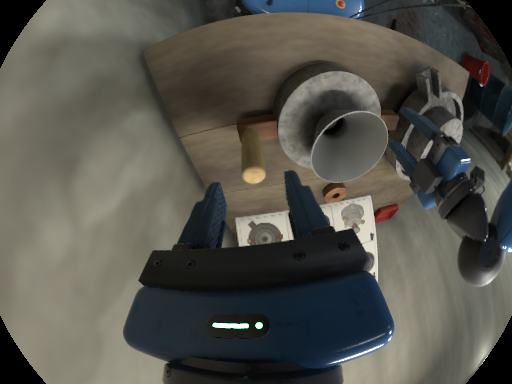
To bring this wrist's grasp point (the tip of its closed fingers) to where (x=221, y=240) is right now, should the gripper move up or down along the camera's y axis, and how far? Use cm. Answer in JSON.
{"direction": "down", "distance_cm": 3.7}

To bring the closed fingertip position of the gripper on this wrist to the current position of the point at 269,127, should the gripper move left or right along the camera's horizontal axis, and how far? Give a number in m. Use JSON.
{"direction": "right", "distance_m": 0.020}

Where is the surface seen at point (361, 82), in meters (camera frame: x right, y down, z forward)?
(0.136, -0.141, 0.160)

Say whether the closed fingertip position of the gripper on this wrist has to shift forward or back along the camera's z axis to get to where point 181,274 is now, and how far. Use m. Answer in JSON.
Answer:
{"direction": "back", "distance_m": 0.096}

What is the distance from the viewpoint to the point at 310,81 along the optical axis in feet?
0.544

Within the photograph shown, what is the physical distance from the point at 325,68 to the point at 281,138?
117mm

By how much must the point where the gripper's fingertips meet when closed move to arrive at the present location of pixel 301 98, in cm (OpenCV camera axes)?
(5.7, -11.3, 3.0)

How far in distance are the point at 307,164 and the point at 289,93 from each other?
0.405 ft

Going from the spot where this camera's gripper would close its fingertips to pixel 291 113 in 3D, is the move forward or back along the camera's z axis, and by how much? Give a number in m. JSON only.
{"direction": "forward", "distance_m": 0.047}

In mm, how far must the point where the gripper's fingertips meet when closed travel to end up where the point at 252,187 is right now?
238

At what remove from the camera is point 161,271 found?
0.060 m

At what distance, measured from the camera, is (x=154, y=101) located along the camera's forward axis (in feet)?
0.684

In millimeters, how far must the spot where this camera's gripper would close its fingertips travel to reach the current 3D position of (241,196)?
264

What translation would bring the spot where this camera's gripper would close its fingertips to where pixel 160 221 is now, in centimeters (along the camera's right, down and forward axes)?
(-12.9, 4.2, 5.4)

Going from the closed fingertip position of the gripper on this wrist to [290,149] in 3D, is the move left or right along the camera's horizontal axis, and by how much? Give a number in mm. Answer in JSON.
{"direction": "right", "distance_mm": 53}

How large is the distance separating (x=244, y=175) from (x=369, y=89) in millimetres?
204

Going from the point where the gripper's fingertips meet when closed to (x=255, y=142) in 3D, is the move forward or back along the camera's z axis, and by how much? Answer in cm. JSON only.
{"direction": "forward", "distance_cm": 4.6}

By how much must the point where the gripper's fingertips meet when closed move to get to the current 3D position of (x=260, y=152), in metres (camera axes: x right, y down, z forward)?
(0.007, -0.043, 0.039)

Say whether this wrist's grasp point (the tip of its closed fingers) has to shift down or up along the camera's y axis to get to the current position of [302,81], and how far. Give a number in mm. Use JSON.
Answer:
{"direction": "up", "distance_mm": 130}

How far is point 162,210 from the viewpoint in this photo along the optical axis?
0.217 meters
